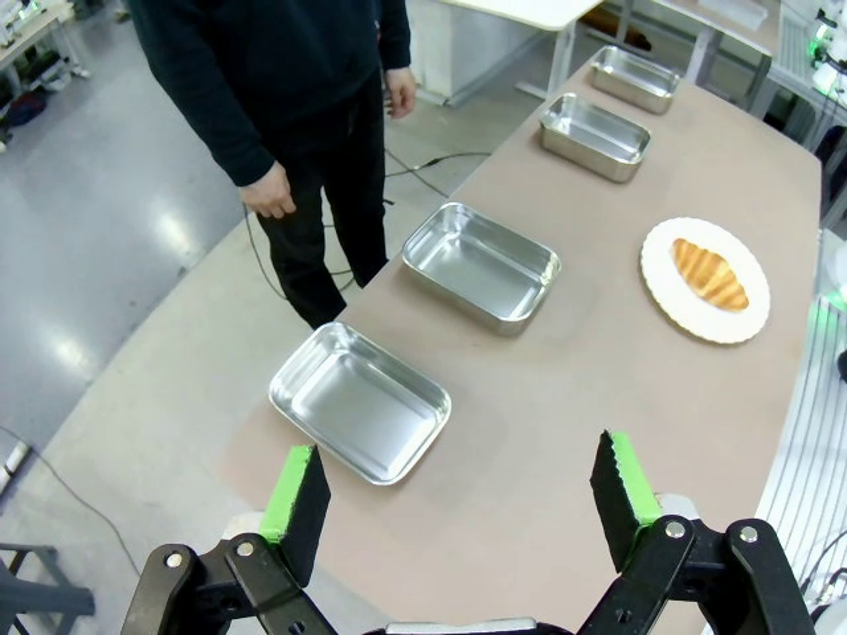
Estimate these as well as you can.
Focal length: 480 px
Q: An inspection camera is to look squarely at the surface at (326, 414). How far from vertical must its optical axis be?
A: 0 deg
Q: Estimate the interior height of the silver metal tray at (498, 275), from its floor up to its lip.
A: 5.2 cm
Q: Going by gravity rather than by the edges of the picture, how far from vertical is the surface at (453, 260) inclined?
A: 87 deg
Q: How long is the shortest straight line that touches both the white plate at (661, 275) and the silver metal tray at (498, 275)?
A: 13.7 cm
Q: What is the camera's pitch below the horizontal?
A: 60 deg
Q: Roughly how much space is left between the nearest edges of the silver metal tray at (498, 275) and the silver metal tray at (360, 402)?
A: 9.9 cm
